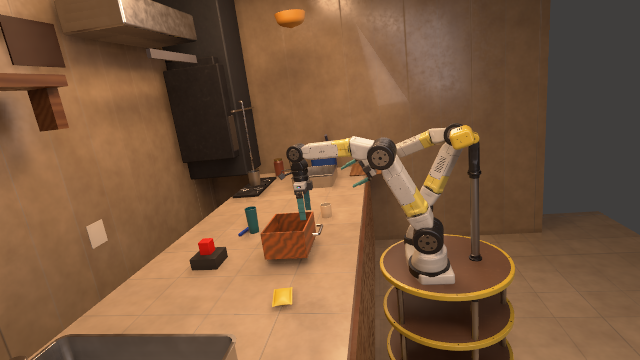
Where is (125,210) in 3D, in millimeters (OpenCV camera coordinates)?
(-1490, 234, 2711)

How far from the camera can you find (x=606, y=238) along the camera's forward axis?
11.244 feet

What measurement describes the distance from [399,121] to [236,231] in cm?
212.3

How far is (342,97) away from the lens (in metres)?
3.651

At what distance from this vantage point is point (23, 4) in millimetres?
2038

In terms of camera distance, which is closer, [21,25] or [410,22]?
[21,25]

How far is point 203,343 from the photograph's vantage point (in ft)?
3.598

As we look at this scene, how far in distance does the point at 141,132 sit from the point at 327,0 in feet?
6.947

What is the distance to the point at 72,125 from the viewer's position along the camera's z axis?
7.548 ft

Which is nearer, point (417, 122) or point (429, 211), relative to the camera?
point (429, 211)

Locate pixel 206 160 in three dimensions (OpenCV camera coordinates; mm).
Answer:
(-1106, -190, 3446)

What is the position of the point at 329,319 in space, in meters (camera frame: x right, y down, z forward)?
(0.035, 0.514, 1.303)

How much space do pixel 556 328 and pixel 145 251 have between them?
10.104 ft

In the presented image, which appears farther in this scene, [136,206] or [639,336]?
[136,206]

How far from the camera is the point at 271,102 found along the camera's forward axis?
12.384 feet

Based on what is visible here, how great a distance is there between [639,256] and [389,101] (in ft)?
8.460

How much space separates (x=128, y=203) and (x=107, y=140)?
503mm

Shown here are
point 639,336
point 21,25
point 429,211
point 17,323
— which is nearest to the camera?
point 429,211

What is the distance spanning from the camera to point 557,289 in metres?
2.756

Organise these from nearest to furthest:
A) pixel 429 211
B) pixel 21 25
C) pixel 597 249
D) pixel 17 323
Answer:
pixel 429 211 → pixel 17 323 → pixel 21 25 → pixel 597 249

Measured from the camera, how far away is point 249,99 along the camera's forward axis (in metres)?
3.773

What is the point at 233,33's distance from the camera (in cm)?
347.7

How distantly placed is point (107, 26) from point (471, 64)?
3025 millimetres
